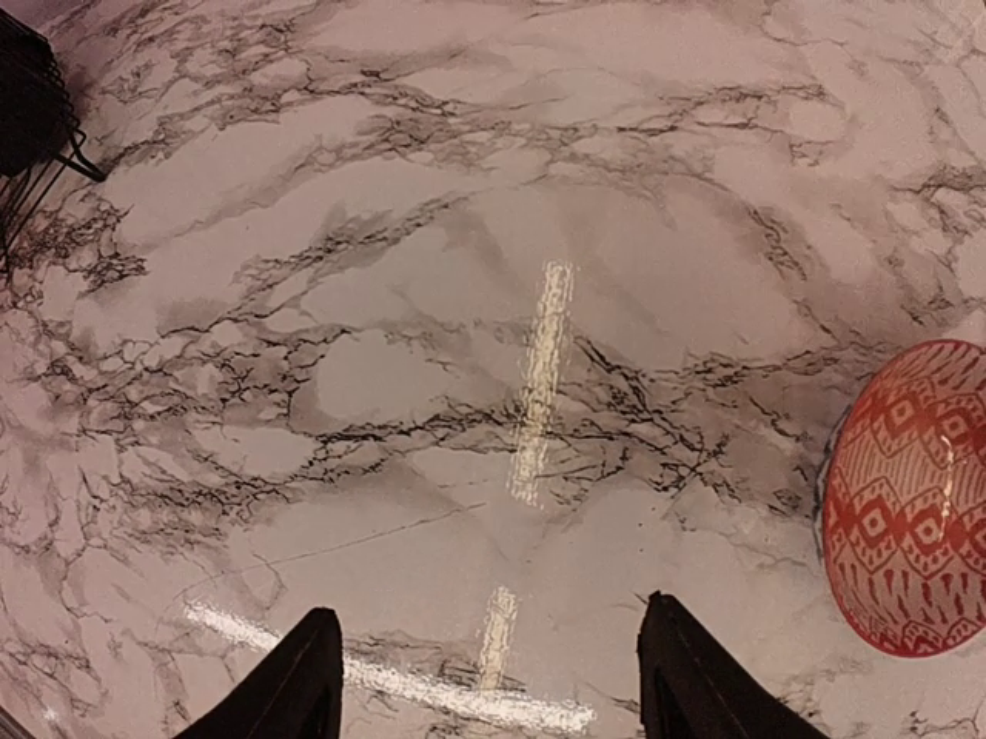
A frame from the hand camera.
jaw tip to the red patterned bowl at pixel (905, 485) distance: 114 millimeters
